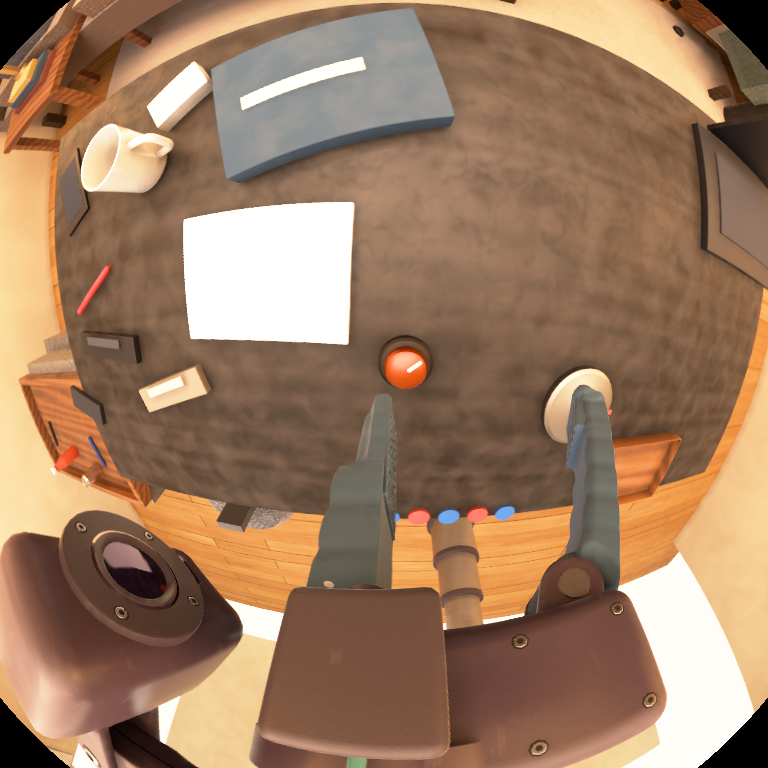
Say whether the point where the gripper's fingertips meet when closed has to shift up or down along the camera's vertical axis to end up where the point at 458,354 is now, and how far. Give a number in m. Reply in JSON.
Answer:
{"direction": "up", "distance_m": 0.057}

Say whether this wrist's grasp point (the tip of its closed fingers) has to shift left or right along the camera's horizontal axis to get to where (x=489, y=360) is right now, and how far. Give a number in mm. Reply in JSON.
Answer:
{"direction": "right", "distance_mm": 121}

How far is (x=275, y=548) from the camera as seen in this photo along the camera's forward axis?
5.680 feet

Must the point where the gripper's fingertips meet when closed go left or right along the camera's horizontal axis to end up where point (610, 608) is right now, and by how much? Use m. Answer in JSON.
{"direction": "right", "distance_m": 0.050}

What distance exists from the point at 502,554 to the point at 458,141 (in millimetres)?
2131

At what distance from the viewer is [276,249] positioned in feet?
0.965

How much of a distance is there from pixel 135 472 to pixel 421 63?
2.771ft

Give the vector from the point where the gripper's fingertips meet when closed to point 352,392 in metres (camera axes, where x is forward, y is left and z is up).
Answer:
(0.169, 0.046, 0.011)

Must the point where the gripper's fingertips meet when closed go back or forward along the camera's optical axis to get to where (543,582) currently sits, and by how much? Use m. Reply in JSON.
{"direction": "back", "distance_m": 0.134}

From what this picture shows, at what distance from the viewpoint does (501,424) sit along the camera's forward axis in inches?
15.09

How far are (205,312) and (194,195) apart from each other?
0.513ft

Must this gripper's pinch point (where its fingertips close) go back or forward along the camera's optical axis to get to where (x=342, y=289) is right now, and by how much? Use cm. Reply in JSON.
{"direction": "forward", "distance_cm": 10.9}

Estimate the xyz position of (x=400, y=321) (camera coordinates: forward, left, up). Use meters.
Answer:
(0.332, -0.019, 0.071)

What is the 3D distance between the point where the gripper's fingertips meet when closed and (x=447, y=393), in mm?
180

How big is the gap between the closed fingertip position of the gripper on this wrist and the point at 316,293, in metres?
0.184

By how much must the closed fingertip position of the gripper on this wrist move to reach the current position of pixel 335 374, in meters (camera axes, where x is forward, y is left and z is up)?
(0.160, 0.066, 0.033)

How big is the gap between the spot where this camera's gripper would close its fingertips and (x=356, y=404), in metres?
0.181

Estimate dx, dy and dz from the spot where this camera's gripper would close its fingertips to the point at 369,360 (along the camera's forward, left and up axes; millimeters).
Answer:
(151, 24, 50)

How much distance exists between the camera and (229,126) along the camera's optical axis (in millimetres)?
211

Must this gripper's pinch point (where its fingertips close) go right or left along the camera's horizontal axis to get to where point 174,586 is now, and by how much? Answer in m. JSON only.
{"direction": "left", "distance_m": 0.059}
